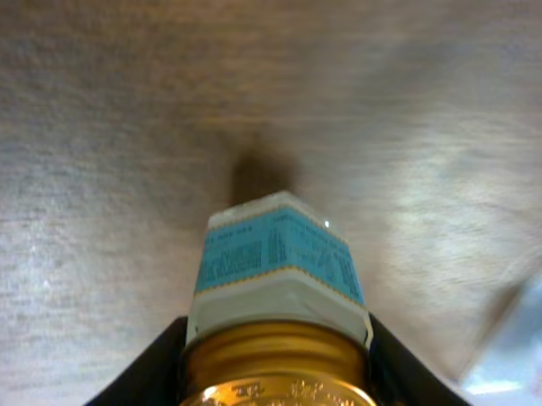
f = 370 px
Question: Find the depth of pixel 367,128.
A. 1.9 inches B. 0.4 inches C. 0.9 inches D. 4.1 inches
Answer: D.

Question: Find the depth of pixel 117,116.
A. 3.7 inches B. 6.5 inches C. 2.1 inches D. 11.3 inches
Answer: A.

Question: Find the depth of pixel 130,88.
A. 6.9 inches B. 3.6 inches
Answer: B.

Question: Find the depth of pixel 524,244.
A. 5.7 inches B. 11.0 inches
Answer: A.

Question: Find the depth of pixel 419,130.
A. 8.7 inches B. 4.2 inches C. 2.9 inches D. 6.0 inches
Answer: B.

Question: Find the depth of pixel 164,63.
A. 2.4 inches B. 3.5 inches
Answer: B.

